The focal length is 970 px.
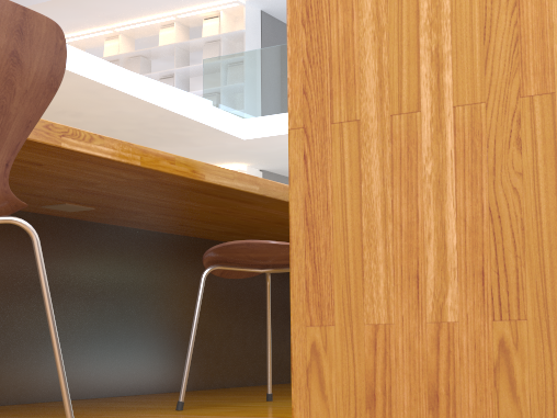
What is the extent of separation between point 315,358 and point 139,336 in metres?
2.63

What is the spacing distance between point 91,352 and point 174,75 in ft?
31.7

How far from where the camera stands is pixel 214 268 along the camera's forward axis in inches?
96.0

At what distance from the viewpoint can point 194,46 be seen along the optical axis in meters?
12.5

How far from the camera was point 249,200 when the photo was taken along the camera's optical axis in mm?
2716

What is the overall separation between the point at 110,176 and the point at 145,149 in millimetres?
145

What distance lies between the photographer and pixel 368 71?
2.36 ft

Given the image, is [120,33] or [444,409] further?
[120,33]

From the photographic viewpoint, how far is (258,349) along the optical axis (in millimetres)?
3877

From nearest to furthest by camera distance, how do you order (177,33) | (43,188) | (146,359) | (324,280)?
(324,280)
(43,188)
(146,359)
(177,33)

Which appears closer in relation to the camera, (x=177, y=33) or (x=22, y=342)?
(x=22, y=342)

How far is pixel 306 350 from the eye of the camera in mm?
718

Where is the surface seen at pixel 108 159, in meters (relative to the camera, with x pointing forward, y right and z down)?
(2.13, -0.37, -0.10)

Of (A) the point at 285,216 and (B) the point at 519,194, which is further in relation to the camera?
(A) the point at 285,216

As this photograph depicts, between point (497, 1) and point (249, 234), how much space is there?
9.38 ft

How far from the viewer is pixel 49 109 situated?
9530 mm

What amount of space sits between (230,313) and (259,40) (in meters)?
8.81

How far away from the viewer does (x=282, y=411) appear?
2221mm

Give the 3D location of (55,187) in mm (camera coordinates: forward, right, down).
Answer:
(2479, -555, -53)

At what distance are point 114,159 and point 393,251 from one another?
1525mm

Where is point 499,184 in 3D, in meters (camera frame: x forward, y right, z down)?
(0.65, 0.15, -0.02)

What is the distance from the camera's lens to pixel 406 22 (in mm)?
706

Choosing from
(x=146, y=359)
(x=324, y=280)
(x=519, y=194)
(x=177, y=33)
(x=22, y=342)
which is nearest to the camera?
(x=519, y=194)
